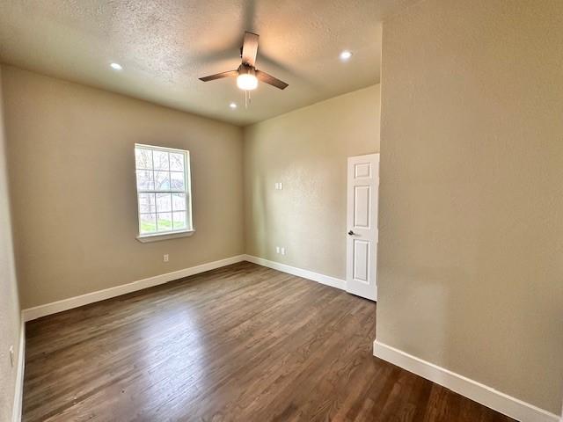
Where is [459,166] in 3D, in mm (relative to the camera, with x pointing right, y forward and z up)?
(1240, 1630, 309)

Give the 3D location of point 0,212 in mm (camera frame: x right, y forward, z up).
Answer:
(-2145, 1787, -10)

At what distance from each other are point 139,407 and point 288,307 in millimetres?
1776

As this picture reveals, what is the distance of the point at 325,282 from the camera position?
376cm

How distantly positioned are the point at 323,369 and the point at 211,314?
150cm

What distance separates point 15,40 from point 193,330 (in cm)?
319

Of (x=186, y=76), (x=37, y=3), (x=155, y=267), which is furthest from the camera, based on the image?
(x=155, y=267)

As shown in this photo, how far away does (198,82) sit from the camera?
2941 millimetres

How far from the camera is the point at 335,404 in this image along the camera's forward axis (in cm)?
162

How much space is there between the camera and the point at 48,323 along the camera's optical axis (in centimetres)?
265

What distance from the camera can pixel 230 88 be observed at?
10.2 feet

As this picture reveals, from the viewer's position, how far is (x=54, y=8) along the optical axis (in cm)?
175

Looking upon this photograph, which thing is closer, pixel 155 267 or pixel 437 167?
pixel 437 167

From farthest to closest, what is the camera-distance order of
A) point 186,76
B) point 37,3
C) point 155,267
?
1. point 155,267
2. point 186,76
3. point 37,3

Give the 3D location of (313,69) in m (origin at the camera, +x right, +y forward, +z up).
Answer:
(0.36, 2.65, 1.61)

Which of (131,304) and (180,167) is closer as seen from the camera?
(131,304)

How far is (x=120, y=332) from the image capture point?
248 cm

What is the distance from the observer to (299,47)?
225 cm

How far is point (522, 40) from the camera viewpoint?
1403mm

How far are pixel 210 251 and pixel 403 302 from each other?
11.6ft

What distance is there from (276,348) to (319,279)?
5.83 feet

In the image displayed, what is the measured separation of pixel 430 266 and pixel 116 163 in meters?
3.97
